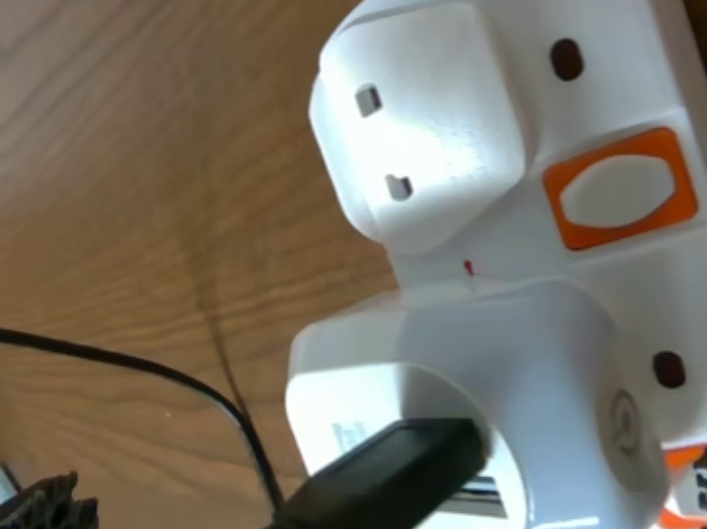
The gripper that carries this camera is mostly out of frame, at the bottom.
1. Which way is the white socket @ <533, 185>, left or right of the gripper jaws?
right
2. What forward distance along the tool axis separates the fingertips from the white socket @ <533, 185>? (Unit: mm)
34
